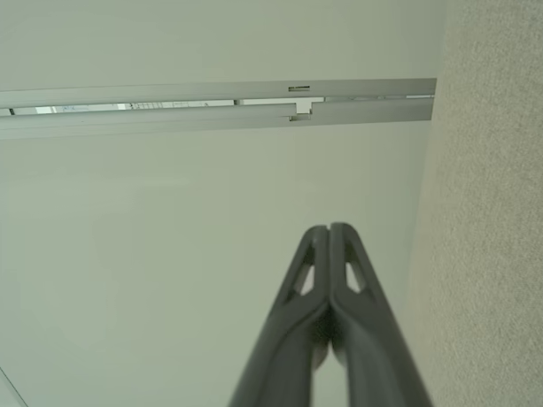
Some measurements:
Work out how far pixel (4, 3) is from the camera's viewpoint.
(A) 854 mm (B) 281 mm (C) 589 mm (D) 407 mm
(C) 589 mm
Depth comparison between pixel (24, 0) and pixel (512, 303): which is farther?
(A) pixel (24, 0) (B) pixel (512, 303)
(A) pixel (24, 0)
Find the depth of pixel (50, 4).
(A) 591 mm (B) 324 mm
(A) 591 mm
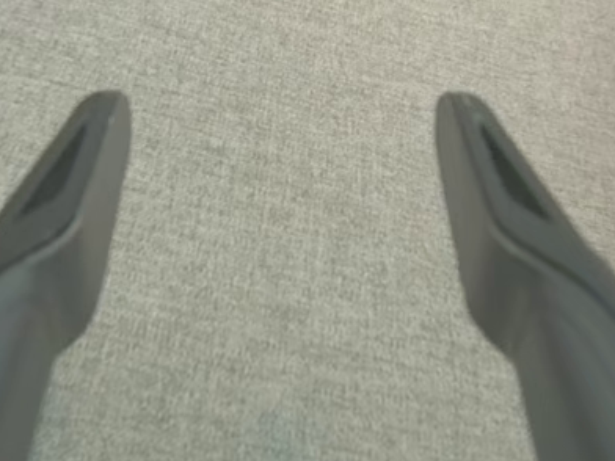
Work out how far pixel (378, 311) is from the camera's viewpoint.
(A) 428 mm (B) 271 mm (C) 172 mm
(C) 172 mm
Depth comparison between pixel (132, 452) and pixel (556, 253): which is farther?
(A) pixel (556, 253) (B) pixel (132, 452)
(B) pixel (132, 452)
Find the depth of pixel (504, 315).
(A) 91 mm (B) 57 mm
(A) 91 mm
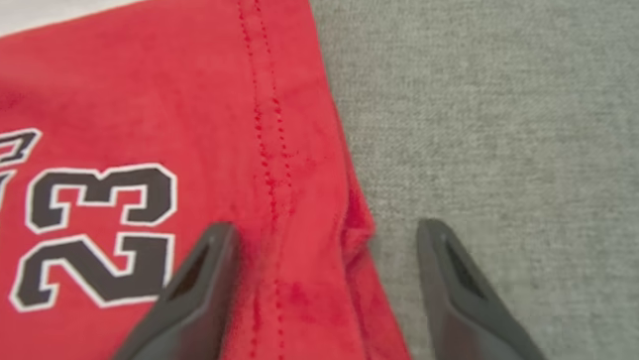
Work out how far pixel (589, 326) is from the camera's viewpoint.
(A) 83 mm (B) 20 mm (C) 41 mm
(A) 83 mm
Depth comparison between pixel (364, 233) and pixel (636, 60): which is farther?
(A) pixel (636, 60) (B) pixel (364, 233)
(A) pixel (636, 60)
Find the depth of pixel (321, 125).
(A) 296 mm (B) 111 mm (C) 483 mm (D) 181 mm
(B) 111 mm
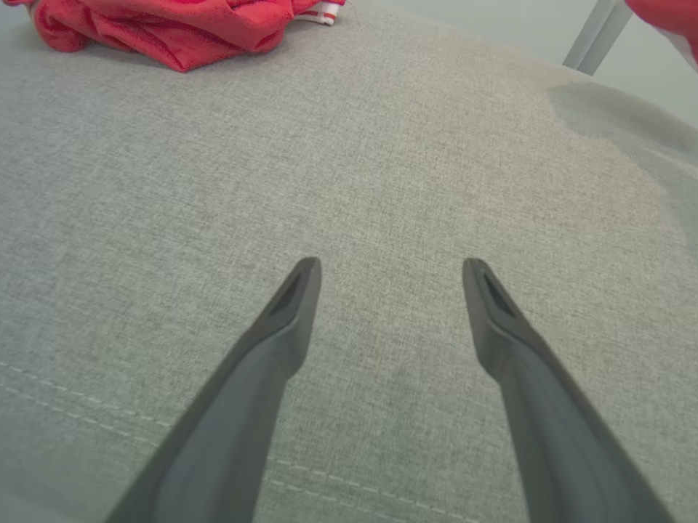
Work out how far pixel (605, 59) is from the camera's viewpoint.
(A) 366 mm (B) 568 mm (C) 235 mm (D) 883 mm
(B) 568 mm
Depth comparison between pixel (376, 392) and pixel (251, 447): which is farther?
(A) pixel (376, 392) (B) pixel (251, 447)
(A) pixel (376, 392)
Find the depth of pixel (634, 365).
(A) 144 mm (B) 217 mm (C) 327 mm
(A) 144 mm
